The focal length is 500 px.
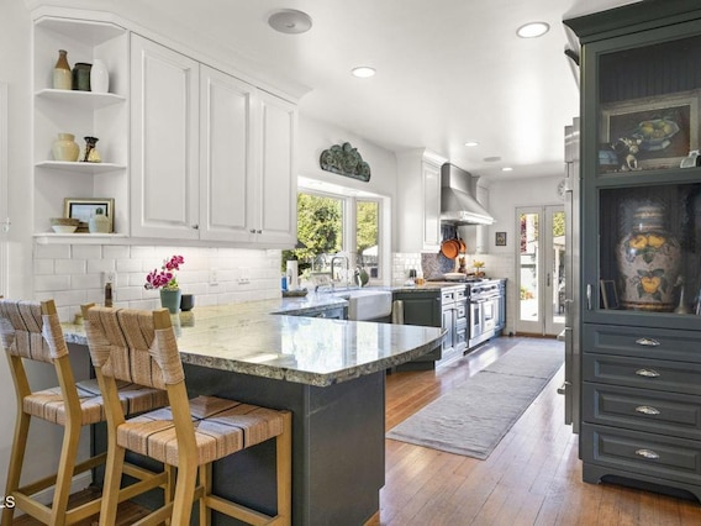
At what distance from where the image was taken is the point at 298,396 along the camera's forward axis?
1.78 m

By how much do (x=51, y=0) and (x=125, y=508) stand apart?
2460mm

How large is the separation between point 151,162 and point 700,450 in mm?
3145

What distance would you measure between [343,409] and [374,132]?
3.65 m

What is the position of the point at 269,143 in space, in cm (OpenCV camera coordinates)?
(-56, -83, 349)

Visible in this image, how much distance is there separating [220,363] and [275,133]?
7.47 ft

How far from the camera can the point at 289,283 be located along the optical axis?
15.1 feet

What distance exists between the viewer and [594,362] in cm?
265

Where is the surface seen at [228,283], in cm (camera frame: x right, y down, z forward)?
(-86, 14, 354)

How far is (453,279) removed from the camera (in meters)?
6.76

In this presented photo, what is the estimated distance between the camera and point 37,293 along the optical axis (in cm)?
247

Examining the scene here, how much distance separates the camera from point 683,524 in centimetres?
225

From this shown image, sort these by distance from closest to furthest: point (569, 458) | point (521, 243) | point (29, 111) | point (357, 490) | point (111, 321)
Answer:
point (111, 321) → point (357, 490) → point (29, 111) → point (569, 458) → point (521, 243)

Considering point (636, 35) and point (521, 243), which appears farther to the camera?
point (521, 243)

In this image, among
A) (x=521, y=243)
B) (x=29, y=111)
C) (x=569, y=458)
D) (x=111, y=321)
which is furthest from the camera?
(x=521, y=243)

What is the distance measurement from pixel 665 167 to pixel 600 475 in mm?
1657

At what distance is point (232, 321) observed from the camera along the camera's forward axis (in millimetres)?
2651

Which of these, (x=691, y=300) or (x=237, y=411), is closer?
(x=237, y=411)

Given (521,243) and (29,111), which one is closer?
(29,111)

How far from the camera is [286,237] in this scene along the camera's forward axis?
12.1 ft

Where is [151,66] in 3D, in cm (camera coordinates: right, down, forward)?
(-108, -107, 271)

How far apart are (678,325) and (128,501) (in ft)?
9.33

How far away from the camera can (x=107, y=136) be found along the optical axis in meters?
2.66
